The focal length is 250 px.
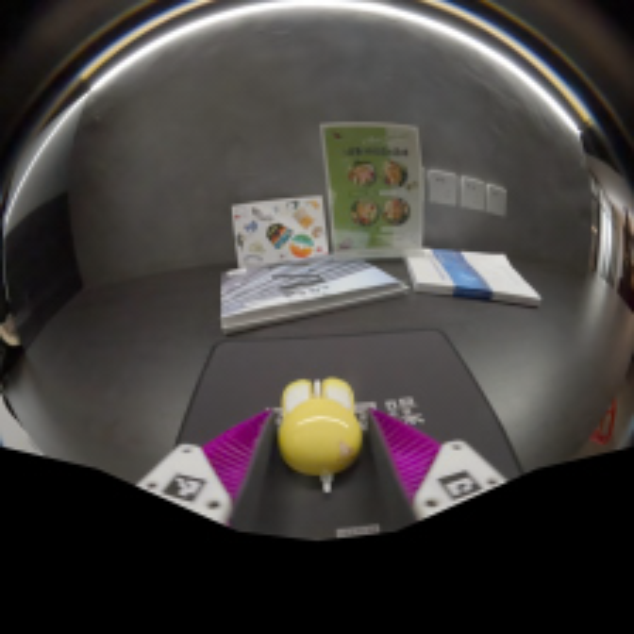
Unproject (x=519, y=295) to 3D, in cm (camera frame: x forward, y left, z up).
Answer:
(36.1, -39.6, 4.0)

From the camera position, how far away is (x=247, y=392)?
0.23 m

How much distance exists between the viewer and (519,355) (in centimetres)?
24.9

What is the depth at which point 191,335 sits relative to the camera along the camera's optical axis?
1.071ft

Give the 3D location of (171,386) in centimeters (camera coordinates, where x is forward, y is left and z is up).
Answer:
(23.9, 16.7, -8.0)

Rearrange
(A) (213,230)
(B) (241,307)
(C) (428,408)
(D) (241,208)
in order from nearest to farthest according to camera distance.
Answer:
(C) (428,408) → (B) (241,307) → (D) (241,208) → (A) (213,230)

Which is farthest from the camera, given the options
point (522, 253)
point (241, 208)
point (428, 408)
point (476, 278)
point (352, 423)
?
point (522, 253)

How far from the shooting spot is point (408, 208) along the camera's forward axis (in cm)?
48.3

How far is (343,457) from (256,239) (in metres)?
0.49

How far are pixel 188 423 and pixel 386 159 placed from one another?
55.5cm

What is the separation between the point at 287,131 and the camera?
449mm

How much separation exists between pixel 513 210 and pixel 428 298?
547 mm

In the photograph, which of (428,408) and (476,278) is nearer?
(428,408)

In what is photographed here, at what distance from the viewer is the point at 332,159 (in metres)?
0.43

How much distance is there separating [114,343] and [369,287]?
44.4 cm

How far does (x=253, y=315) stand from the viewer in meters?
0.34

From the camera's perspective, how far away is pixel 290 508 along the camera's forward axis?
5.19 inches

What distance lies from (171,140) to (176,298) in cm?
42.8

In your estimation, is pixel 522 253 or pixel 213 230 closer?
pixel 213 230

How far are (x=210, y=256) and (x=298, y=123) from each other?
40.2 cm

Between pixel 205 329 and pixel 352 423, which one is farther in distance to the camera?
pixel 205 329

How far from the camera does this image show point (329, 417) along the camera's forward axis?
148 millimetres

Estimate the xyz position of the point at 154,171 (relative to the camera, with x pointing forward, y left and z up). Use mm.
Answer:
(455, 432, 384)
